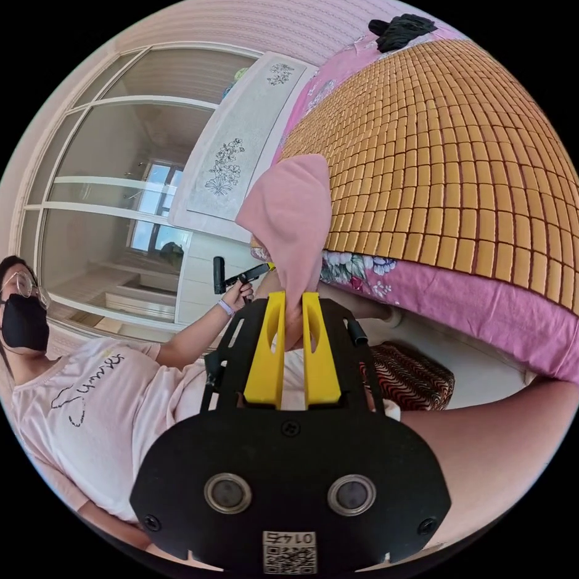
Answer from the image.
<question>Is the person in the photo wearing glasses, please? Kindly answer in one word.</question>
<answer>Yes</answer>
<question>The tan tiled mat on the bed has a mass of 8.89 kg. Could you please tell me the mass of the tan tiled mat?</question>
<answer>The tan tiled mat has a mass of 8.89 kg.</answer>
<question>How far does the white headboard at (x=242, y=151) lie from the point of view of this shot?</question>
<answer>76.4 cm.</answer>
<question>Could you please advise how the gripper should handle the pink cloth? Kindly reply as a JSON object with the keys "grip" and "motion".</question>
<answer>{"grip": "pinch a fold of the fabric firmly between both fingers", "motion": "lift slowly and keep it clear of nearby objects so it does not snag"}</answer>
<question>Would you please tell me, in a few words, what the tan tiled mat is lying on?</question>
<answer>On the bed</answer>
